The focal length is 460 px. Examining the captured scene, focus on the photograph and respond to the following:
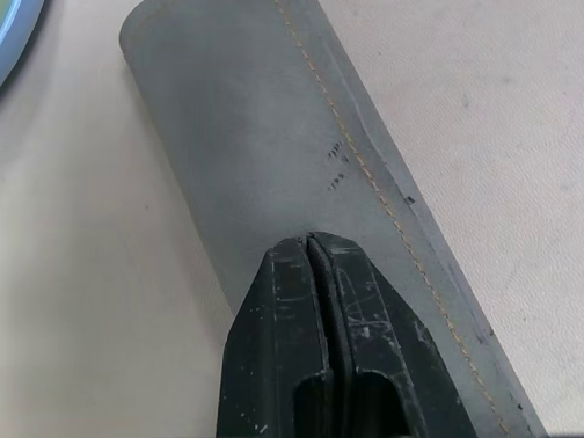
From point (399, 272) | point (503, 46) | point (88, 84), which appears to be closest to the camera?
point (399, 272)

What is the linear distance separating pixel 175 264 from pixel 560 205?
0.11m

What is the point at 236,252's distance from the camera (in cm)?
11.2

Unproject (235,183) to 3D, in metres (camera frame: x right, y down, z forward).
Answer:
(-0.014, -0.009, 0.111)

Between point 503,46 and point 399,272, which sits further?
point 503,46

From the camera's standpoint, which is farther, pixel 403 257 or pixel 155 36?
pixel 155 36

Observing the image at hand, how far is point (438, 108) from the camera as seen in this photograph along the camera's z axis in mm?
122

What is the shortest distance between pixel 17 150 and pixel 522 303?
0.17m

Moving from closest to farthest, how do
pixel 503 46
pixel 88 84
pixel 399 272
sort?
pixel 399 272 < pixel 503 46 < pixel 88 84

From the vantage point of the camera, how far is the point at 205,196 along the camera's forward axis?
0.12 meters

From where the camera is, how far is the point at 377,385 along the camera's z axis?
0.203ft

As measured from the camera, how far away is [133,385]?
0.14 metres

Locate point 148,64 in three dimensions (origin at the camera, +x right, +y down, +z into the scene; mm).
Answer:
(-39, -42, 121)

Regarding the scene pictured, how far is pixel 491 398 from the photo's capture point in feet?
0.30

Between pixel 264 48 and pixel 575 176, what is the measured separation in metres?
0.08

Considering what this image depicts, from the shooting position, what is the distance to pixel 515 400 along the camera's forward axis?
9.2cm

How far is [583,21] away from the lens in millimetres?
116

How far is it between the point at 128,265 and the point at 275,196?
0.212ft

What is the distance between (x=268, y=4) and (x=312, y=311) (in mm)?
78

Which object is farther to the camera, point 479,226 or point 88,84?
point 88,84

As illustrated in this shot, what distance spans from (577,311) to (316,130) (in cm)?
7.5

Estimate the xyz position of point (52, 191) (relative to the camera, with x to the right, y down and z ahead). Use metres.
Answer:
(-0.083, -0.009, 0.153)

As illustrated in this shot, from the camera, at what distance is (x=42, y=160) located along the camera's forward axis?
0.506 ft
